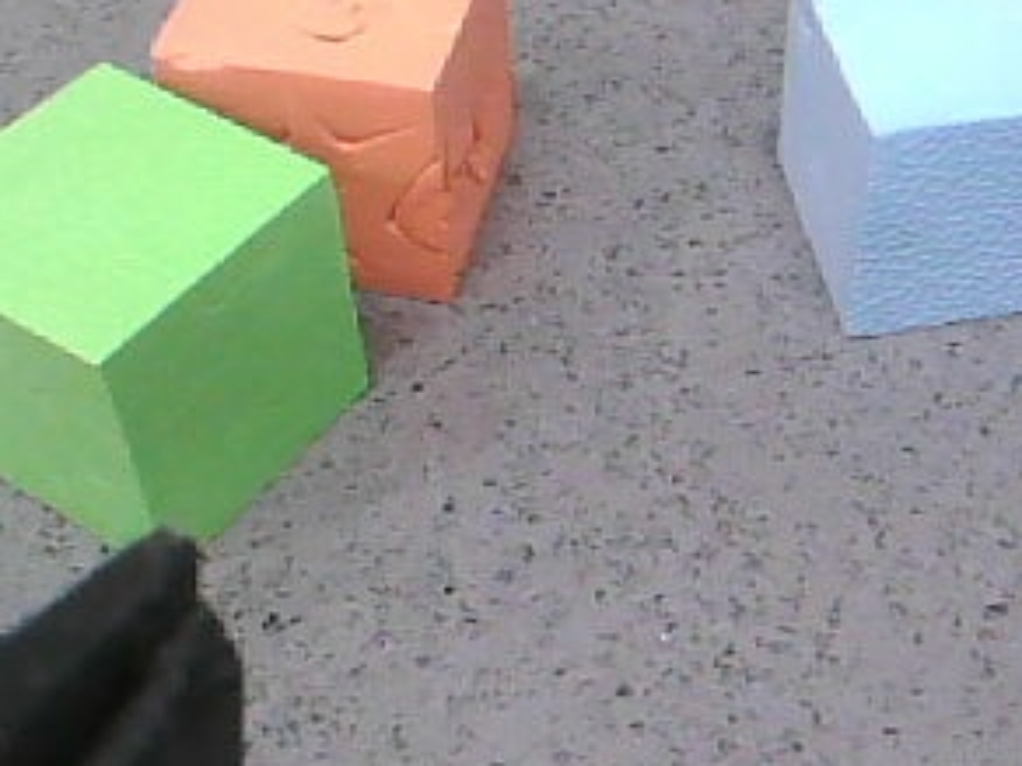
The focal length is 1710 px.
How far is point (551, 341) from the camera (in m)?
0.377
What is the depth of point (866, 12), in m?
0.364
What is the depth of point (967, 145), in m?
0.343
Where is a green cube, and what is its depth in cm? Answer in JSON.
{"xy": [117, 281], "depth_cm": 30.2}
